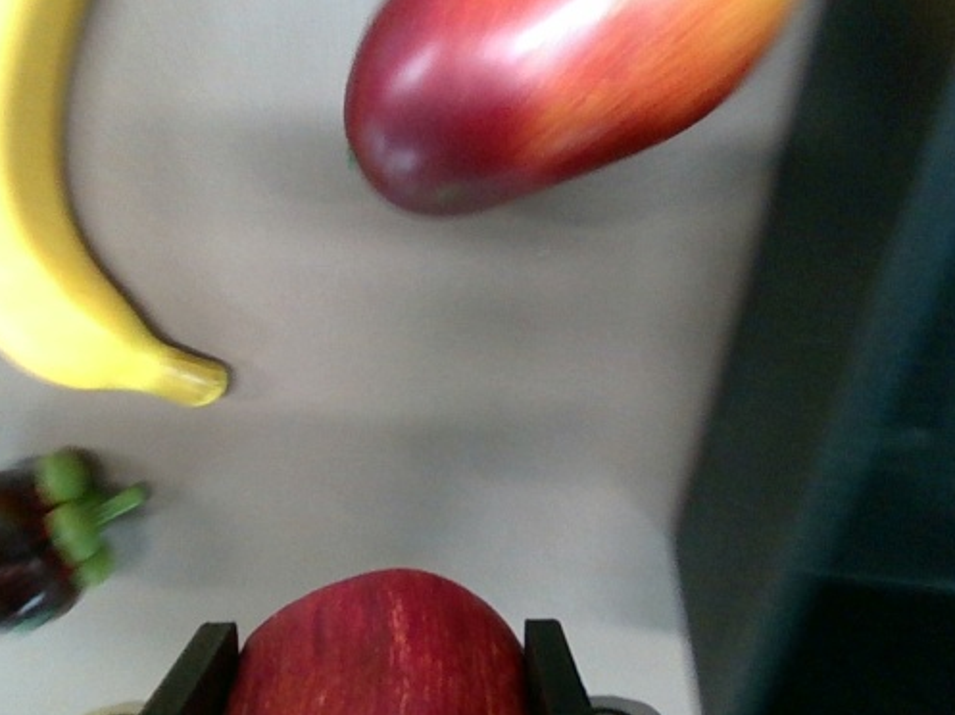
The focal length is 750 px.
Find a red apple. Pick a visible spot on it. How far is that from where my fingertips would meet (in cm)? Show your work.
Where the fingertips would meet: pixel (382, 655), depth ≈ 16.4 cm
Red apple: pixel (377, 702), depth ≈ 11.9 cm
Ahead = object depth − fingertip depth = 11.9 − 16.4 = -4.5 cm
Right of the fingertips ≈ 0.2 cm
Down from the fingertips ≈ -1.0 cm
Straight-line distance = √(ahead² + right² + down²) = √((-4.5)² + 0.2² + (-1.0)²) = 4.6 cm
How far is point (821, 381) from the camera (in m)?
0.17
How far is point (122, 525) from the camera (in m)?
0.31
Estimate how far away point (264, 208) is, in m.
0.24
